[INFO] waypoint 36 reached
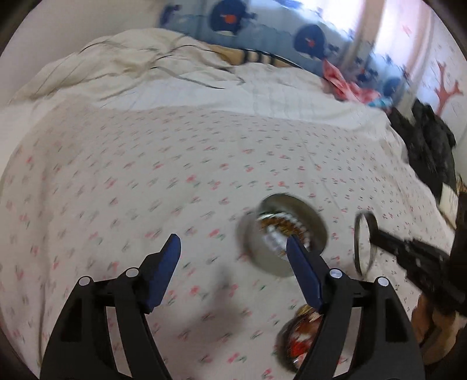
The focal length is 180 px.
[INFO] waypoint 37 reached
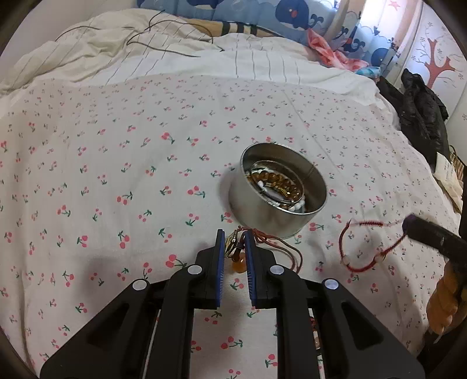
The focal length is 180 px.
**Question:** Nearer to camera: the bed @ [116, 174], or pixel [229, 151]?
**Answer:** the bed @ [116, 174]

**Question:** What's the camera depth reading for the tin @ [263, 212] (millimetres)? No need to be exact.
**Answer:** 154 mm

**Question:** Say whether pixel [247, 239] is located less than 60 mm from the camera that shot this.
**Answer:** no

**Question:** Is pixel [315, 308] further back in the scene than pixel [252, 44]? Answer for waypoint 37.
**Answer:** no

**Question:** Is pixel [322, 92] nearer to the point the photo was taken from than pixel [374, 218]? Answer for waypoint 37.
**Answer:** no

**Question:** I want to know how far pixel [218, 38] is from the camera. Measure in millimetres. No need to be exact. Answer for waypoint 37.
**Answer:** 576 mm

